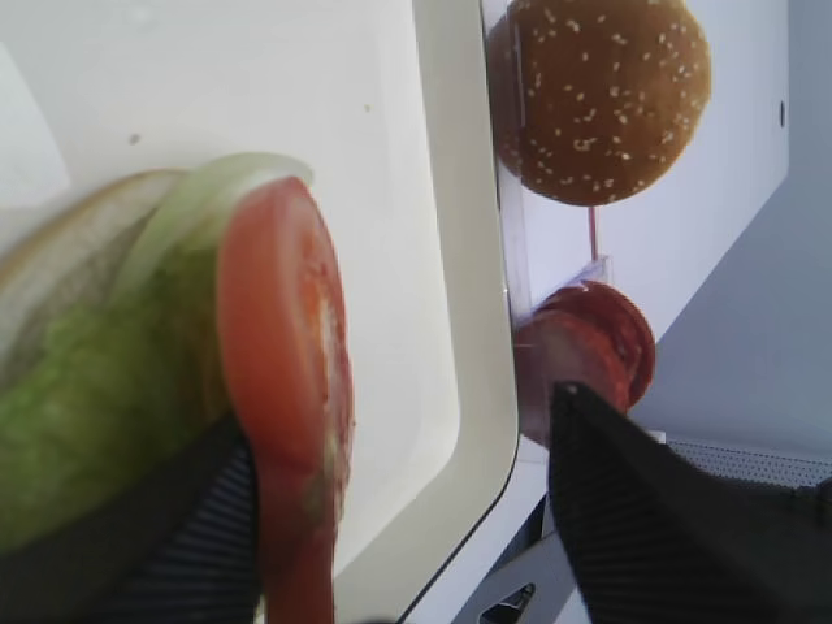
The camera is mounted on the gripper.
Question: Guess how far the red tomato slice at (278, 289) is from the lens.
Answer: 98 millimeters

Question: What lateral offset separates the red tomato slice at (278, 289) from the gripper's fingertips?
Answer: 23 millimeters left

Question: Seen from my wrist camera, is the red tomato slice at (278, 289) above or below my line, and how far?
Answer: 33 millimeters up

